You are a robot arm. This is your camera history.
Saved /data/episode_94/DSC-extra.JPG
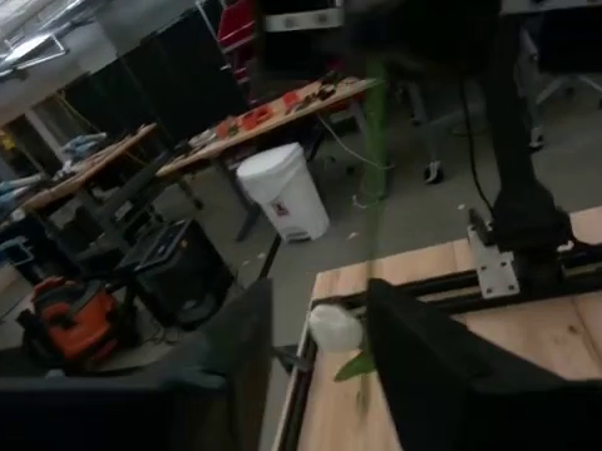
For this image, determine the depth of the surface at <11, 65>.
It's roughly 4.46m from the lens.
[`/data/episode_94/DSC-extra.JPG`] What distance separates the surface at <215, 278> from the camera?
Maybe 2.57m.
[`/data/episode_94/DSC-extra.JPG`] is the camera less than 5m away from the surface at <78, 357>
Yes.
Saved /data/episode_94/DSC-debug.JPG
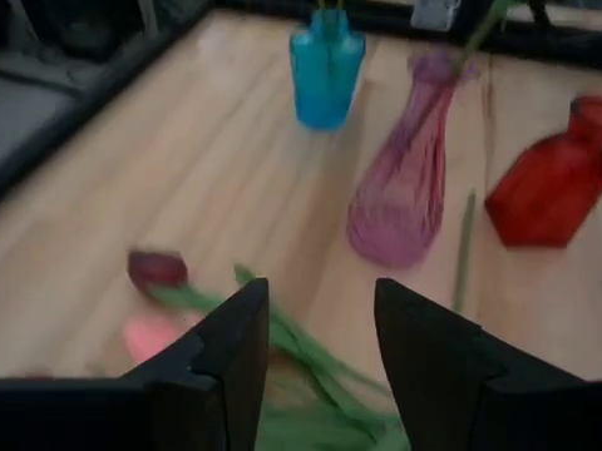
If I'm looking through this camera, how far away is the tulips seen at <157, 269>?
0.27m, roughly.
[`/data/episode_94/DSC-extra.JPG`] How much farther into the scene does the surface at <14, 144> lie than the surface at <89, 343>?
1.81m behind.
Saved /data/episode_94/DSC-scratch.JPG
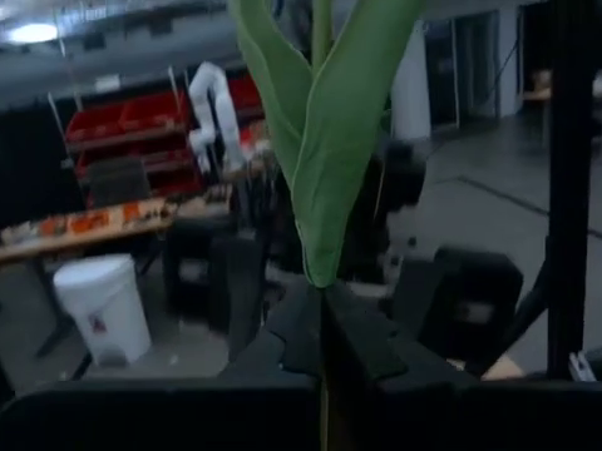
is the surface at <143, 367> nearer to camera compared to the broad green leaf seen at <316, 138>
No.
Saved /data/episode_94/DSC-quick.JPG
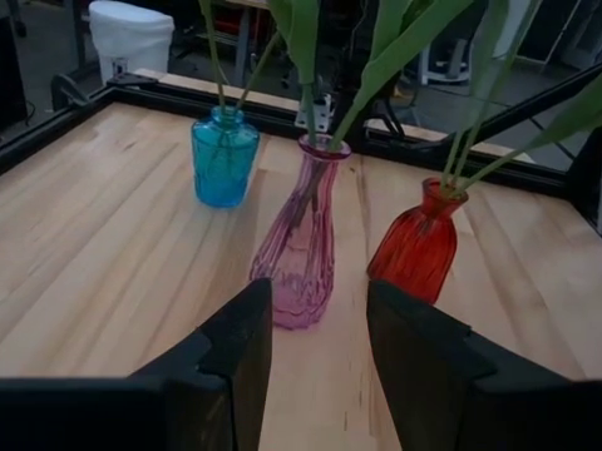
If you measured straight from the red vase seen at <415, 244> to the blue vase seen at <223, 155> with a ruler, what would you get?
My estimate is 0.20m.
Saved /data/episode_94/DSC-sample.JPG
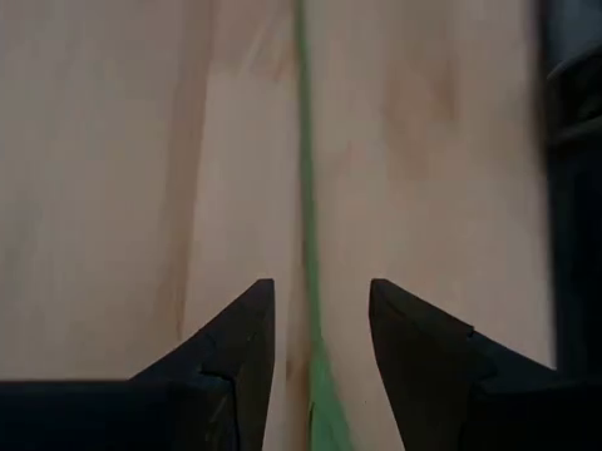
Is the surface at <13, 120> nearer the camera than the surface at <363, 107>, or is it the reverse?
The surface at <13, 120> is the nearer one.
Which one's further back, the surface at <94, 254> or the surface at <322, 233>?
The surface at <322, 233> is further away.
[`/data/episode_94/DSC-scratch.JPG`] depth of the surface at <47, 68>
3.91m or so.
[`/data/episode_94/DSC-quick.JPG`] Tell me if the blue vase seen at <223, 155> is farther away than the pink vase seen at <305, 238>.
Yes.
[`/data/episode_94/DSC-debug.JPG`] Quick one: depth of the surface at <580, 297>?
0.30m or so.
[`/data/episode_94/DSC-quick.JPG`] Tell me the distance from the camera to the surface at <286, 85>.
It's 3.42m away.
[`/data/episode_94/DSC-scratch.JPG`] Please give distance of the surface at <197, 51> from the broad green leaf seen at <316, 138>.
~4.60m
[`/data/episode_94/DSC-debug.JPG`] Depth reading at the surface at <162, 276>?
0.27m.
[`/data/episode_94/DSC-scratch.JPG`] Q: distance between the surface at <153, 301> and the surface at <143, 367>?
Looks like 0.82m.
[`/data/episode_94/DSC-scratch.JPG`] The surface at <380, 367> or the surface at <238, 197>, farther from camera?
The surface at <238, 197> is the more distant one.
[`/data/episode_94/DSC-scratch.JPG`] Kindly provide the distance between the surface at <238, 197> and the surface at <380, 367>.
About 2.76m.
